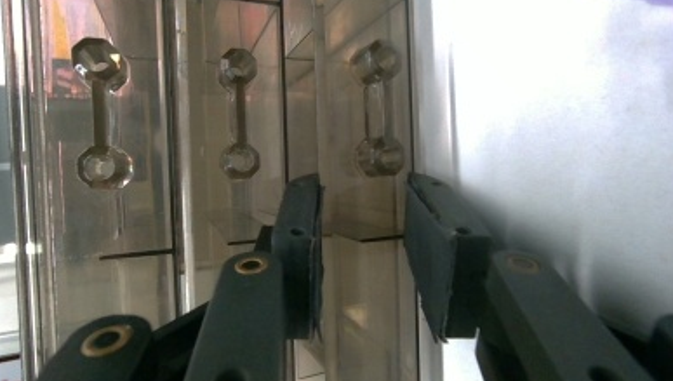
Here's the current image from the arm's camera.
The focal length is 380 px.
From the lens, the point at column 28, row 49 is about 8.2 centimeters away.
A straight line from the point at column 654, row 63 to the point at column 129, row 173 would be 11.2 centimeters long.
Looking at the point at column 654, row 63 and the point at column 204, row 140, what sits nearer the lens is the point at column 654, row 63.
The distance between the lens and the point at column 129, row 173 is 9.6 centimeters.
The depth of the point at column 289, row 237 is 7.1 centimeters.
